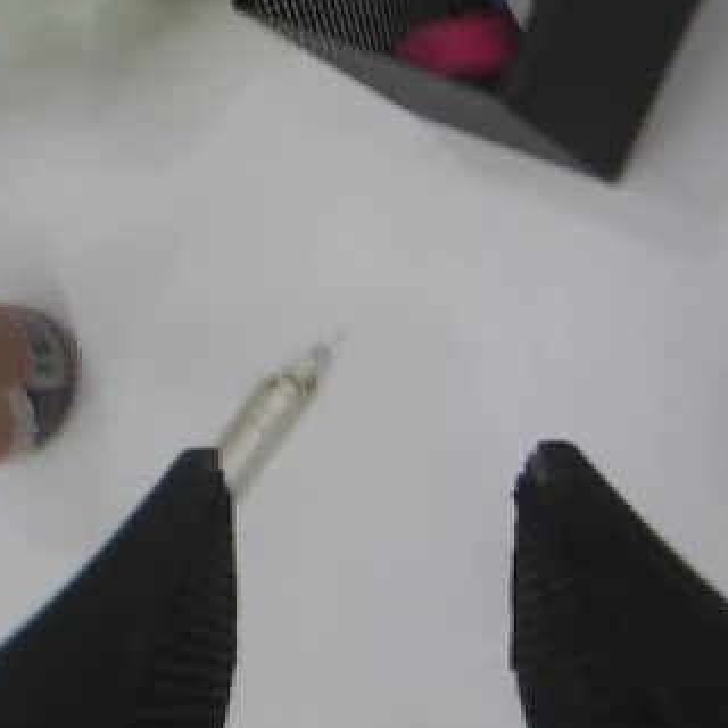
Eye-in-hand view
How far away from the viewer does the pink sharpener seen at (460,42) sit? A rough figure will do. Reply in plain English.
=> Its depth is about 30 cm.
Should the hand be moved left or right to match up with the pink sharpener seen at (460,42)? Reply in plain English.
=> Right, that's it.
